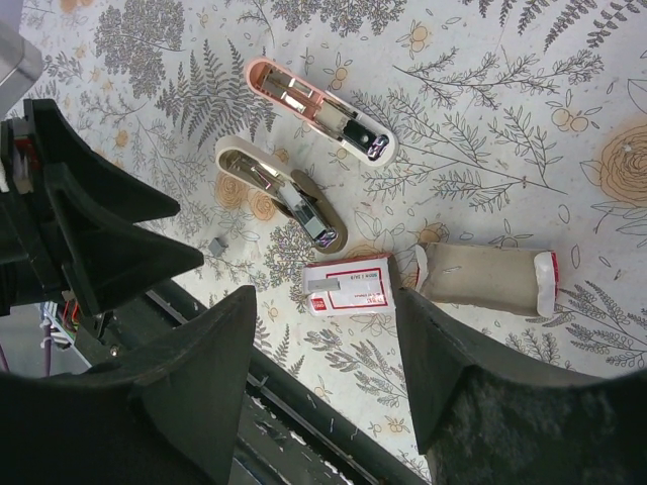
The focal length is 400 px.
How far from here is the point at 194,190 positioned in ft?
1.227

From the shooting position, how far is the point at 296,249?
316 mm

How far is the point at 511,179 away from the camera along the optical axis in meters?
0.235

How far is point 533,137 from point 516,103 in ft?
0.076

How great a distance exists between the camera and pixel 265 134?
1.078 feet

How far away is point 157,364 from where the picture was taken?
0.250 ft

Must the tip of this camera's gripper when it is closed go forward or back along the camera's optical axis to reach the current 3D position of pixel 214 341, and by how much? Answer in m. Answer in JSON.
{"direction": "back", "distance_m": 0.053}

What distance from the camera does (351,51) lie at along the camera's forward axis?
0.286 meters

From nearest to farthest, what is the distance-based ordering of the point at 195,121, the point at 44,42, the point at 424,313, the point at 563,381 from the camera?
the point at 563,381 → the point at 424,313 → the point at 195,121 → the point at 44,42

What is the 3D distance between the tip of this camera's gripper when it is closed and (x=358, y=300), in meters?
0.124

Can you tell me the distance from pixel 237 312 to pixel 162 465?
2.06 inches

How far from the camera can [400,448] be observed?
276 mm

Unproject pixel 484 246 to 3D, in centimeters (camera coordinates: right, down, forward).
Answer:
(9.6, -0.1, 23.9)

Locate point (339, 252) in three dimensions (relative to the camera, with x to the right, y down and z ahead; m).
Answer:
(0.009, 0.004, 0.296)

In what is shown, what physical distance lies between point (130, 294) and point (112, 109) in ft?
0.892

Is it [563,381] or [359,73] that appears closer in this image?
[563,381]

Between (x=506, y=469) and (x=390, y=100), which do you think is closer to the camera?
(x=506, y=469)

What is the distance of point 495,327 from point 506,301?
0.061ft

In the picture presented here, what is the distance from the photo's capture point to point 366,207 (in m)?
0.284

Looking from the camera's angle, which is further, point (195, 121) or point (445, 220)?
point (195, 121)

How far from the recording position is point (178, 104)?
0.382 meters

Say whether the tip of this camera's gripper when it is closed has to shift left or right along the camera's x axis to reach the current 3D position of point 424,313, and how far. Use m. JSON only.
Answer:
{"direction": "right", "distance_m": 0.028}

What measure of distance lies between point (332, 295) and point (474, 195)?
4.54 inches

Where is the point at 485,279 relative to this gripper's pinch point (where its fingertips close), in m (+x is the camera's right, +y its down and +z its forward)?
(0.098, 0.001, 0.094)

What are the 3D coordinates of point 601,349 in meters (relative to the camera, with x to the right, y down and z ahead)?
(0.150, 0.056, 0.214)

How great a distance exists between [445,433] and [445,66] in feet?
0.765

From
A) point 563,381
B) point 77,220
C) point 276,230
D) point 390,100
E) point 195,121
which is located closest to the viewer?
point 563,381
